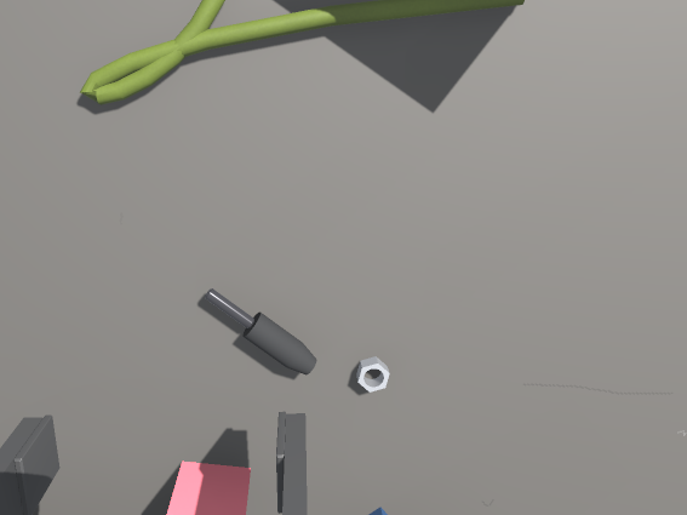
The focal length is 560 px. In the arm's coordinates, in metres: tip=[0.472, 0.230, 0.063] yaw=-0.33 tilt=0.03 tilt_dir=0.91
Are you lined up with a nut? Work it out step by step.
Nut: at (376, 382)
Spot straight below the gripper: (187, 383)
Gap right in the picture ≈ 0.065 m
Gap up in the picture ≈ 0.000 m
Picture right, in the arm's axes = (cos(yaw), sin(yaw)) = (cos(-0.33), sin(-0.33)) = (0.946, -0.324)
Picture up, in the arm's axes = (-sin(yaw), cos(yaw)) = (0.324, 0.946)
Move = gap right · picture right + gap up · picture up = 0.065 · (0.946, -0.324) + 0.000 · (0.324, 0.946) = (0.061, -0.021) m
Goal = tip + move = (0.472, 0.230) + (0.061, -0.021) = (0.533, 0.209) m
Distance to move = √(0.061² + (-0.021)²) = 0.065 m
Lined up (within 0.02 m)? 0.065 ≥ 0.02, so no
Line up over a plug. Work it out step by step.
Plug: at (268, 336)
Spot straight below the gripper: (187, 383)
Gap right in the picture ≈ 0.029 m
Gap up in the picture ≈ 0.021 m
Picture right, in the arm's axes = (cos(yaw), sin(yaw)) = (cos(-0.33), sin(-0.33)) = (0.946, -0.324)
Picture up, in the arm's axes = (-sin(yaw), cos(yaw)) = (0.324, 0.946)
Move = gap right · picture right + gap up · picture up = 0.029 · (0.946, -0.324) + 0.021 · (0.324, 0.946) = (0.034, 0.010) m
Goal = tip + move = (0.472, 0.230) + (0.034, 0.010) = (0.506, 0.240) m
Distance to move = √(0.034² + 0.010²) = 0.035 m
Lined up already (within 0.02 m)? 0.035 ≥ 0.02, so no
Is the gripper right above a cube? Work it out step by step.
Cube: at (209, 497)
Spot straight below the gripper: (187, 383)
Gap right in the picture ≈ 0.008 m
Gap up in the picture ≈ -0.032 m
Picture right, in the arm's axes = (cos(yaw), sin(yaw)) = (cos(-0.33), sin(-0.33)) = (0.946, -0.324)
Picture up, in the arm's axes = (-sin(yaw), cos(yaw)) = (0.324, 0.946)
Move = gap right · picture right + gap up · picture up = 0.008 · (0.946, -0.324) + (-0.032) · (0.324, 0.946) = (-0.003, -0.033) m
Goal = tip + move = (0.472, 0.230) + (-0.003, -0.033) = (0.469, 0.197) m
Distance to move = √((-0.003)² + (-0.033)²) = 0.033 m
Lined up (within 0.02 m)? 0.033 ≥ 0.02, so no
